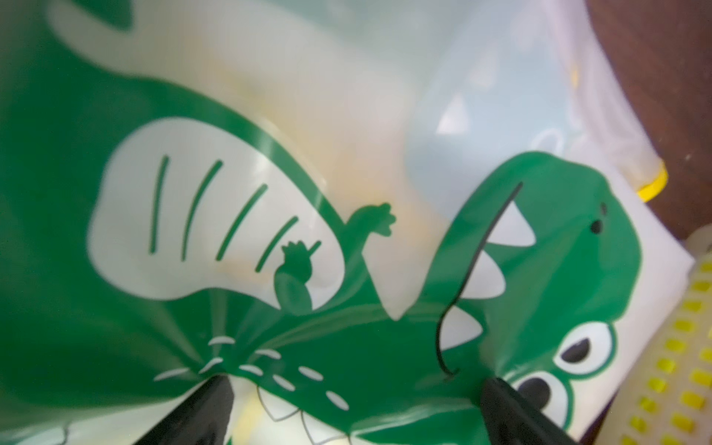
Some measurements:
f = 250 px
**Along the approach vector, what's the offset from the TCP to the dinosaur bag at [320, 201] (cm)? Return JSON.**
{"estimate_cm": 3.8}

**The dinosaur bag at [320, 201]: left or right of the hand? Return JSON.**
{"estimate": "left"}

